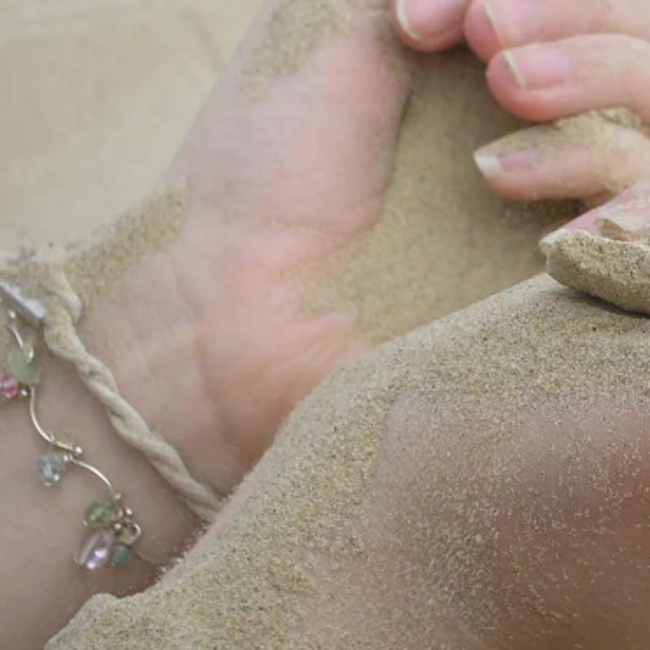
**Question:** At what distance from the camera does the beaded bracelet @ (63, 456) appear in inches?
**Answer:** 12.6

